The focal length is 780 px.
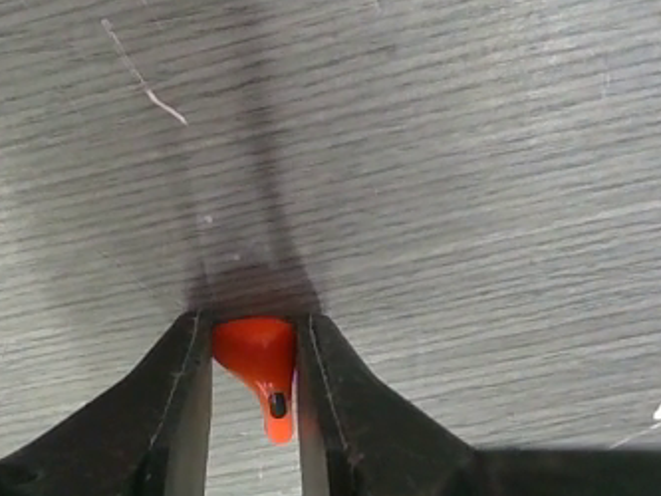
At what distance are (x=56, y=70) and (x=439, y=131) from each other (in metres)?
0.063

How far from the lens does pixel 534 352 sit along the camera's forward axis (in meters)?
0.161

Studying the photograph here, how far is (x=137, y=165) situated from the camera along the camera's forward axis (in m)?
0.129

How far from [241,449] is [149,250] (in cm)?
5.4

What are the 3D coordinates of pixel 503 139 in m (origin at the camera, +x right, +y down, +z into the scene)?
(0.029, -0.018, 0.133)

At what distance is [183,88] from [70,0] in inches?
0.84

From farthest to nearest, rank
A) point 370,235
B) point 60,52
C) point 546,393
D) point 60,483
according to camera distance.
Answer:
point 546,393 → point 370,235 → point 60,52 → point 60,483

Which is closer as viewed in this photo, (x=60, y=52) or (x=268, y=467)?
(x=60, y=52)

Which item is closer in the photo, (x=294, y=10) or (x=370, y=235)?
(x=294, y=10)

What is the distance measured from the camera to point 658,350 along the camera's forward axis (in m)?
0.163

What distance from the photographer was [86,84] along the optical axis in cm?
12.0

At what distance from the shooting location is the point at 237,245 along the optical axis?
13.9cm

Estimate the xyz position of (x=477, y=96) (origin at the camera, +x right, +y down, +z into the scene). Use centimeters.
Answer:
(2.4, -2.5, 12.8)

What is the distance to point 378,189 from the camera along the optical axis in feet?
0.446

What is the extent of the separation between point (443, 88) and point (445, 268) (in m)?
0.036

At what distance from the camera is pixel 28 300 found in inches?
5.57

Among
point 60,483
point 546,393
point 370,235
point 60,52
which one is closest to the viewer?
point 60,483

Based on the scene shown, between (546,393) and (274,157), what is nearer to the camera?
(274,157)

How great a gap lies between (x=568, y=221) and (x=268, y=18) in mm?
65

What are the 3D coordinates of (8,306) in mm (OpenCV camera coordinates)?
(-60, 11, 142)

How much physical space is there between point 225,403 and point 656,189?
3.61 inches

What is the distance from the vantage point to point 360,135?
0.426 feet

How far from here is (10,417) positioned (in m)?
0.157
